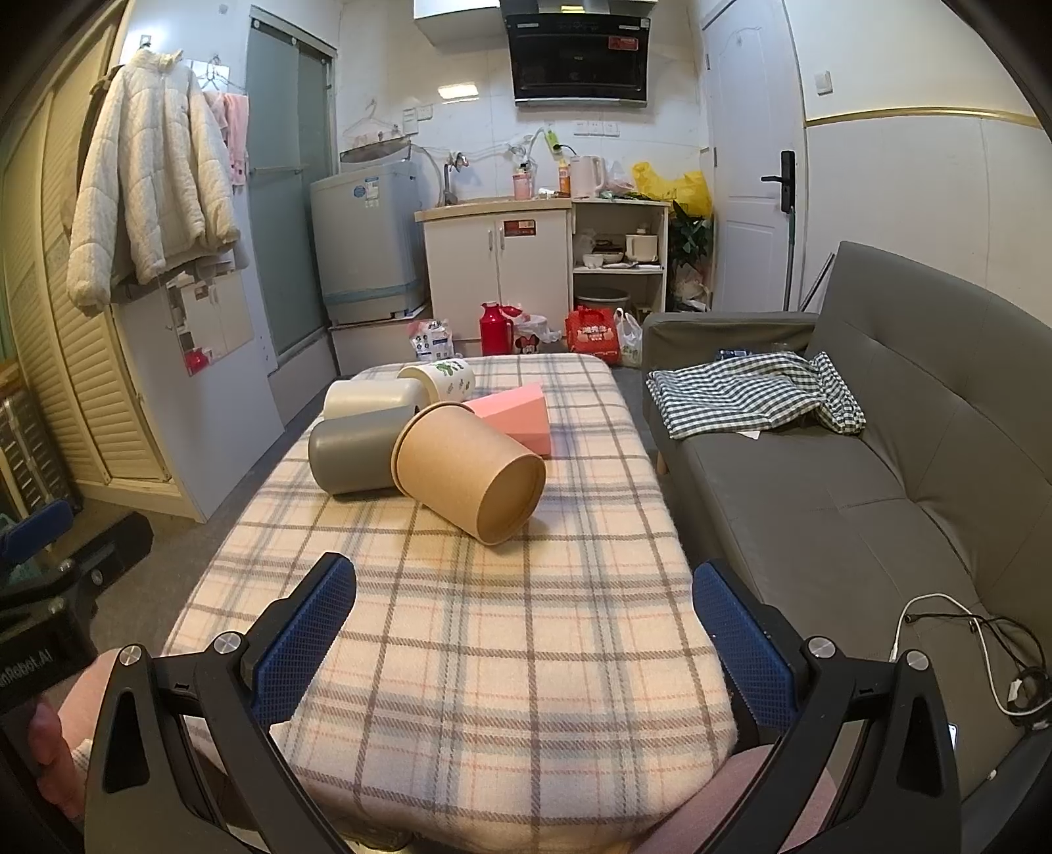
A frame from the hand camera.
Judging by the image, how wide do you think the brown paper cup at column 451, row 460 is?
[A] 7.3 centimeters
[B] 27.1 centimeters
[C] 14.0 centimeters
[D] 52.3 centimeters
[A] 7.3 centimeters

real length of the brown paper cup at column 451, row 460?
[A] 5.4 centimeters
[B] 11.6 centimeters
[B] 11.6 centimeters

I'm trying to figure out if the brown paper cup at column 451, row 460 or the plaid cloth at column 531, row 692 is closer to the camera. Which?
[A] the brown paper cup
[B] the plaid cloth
[B] the plaid cloth

